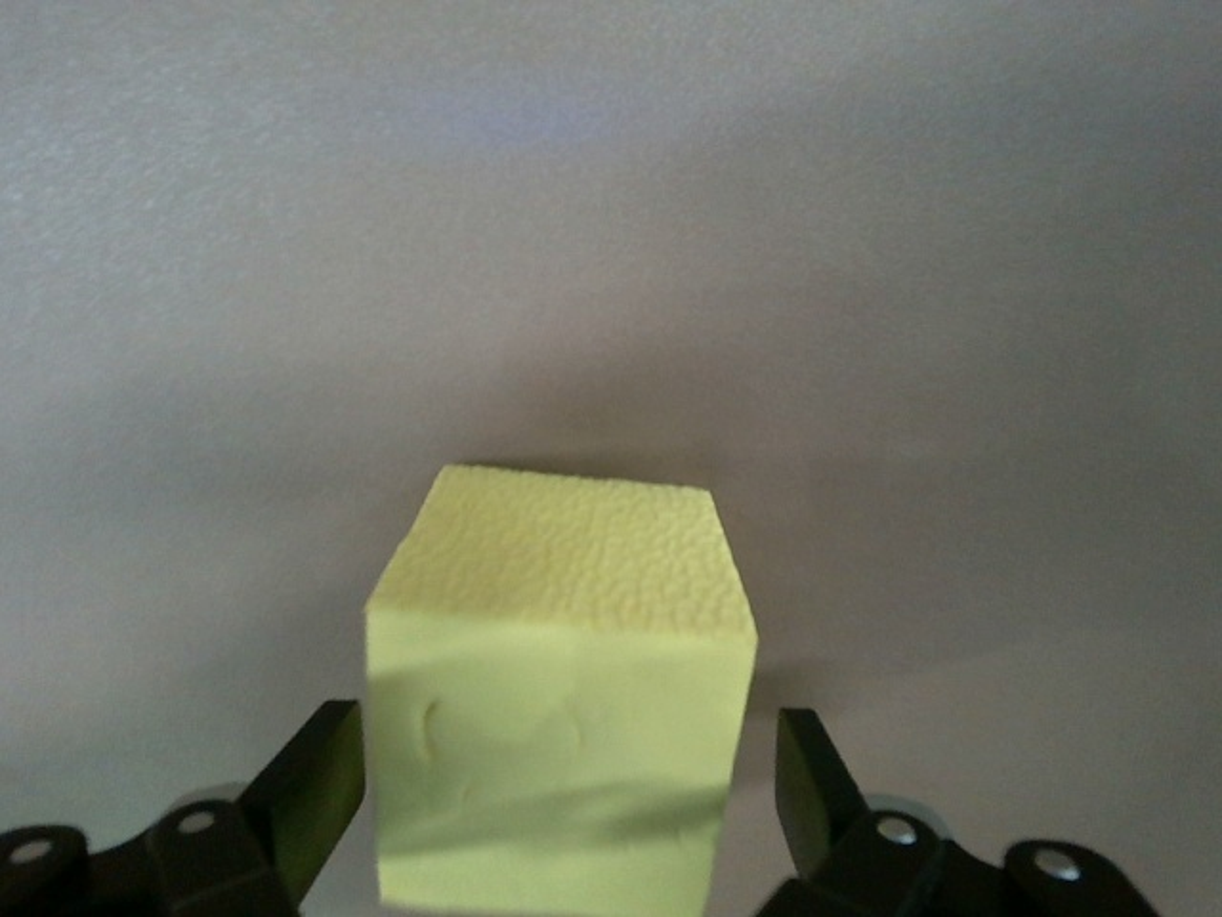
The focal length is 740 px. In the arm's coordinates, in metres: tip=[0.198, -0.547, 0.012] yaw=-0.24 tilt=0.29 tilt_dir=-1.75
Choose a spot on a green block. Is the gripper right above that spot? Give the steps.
Green block: pixel (562, 631)
Where the gripper would land: (570, 746)
Error right in the picture ≈ 0.002 m
Error up in the picture ≈ 0.054 m
Picture right, in the arm's axes = (cos(yaw), sin(yaw)) = (cos(-0.24), sin(-0.24)) = (0.971, -0.238)
Picture up, in the arm's axes = (-sin(yaw), cos(yaw)) = (0.238, 0.971)
Move = error right * picture right + error up * picture up = 0.002 * (0.971, -0.238) + 0.054 * (0.238, 0.971) = (0.015, 0.052) m
New position = tip + move = (0.198, -0.547) + (0.015, 0.052) = (0.213, -0.495) m
Distance to move = sqrt(0.015^2 + 0.052^2) = 0.054 m
Lined up (within 0.02 m)? 0.054 >= 0.02, so no
